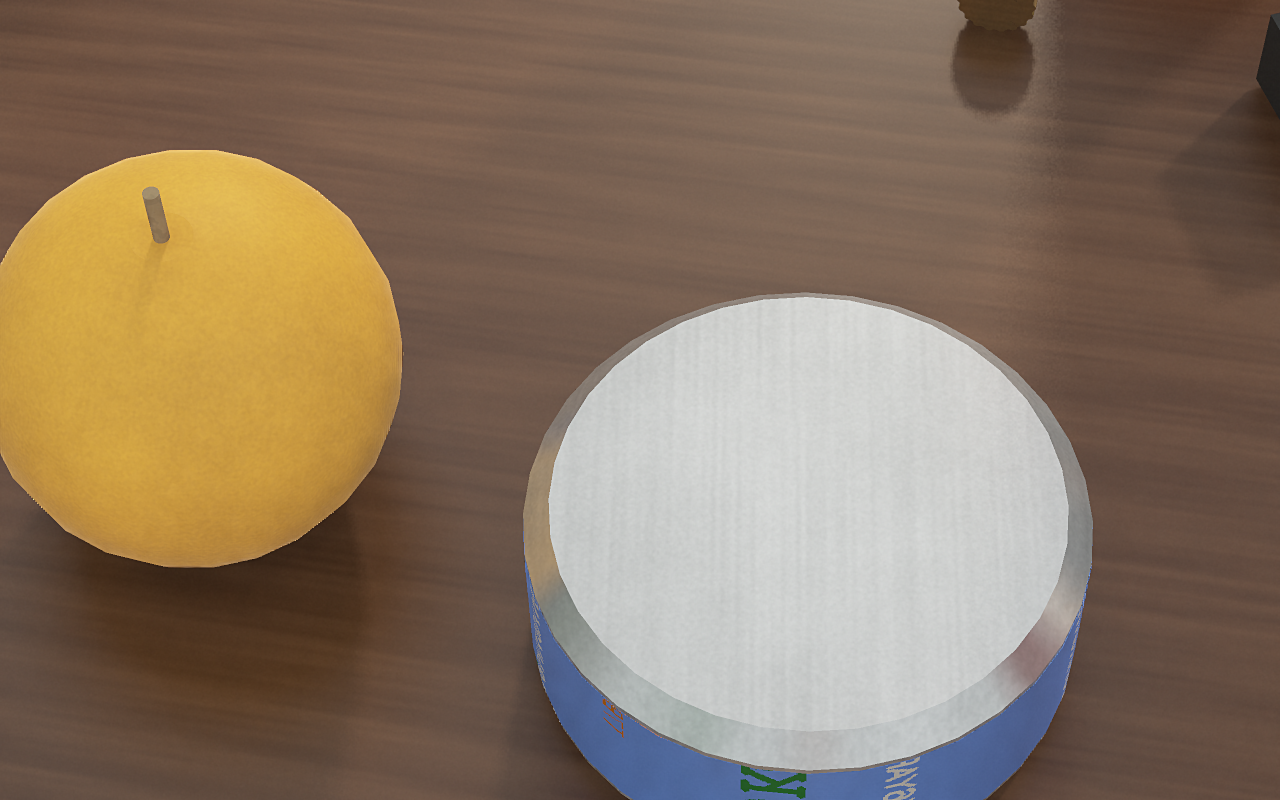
The can at pixel (805, 558) sits 0.416 m from the camera.
The z-distance from the camera to the point at (291, 208) is 0.431 m.
Of the point at (221, 304) and the point at (1117, 363), the more remote from the camera is the point at (1117, 363).
A straight line from the point at (291, 208) to the can at pixel (805, 558) would be 0.094 m long.
Between the point at (56, 157) and the point at (1230, 697), the nearer to the camera turns out to be the point at (1230, 697).
